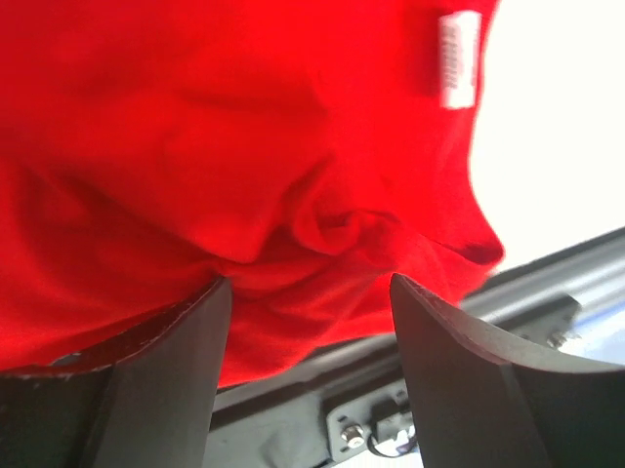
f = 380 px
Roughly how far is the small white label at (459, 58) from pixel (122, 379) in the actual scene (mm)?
approx. 128 mm
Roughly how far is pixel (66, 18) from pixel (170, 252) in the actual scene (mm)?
approx. 70 mm
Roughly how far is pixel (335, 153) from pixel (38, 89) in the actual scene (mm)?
approx. 84 mm
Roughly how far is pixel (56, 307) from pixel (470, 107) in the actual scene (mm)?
approx. 161 mm
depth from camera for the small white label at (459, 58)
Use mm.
approx. 122 mm
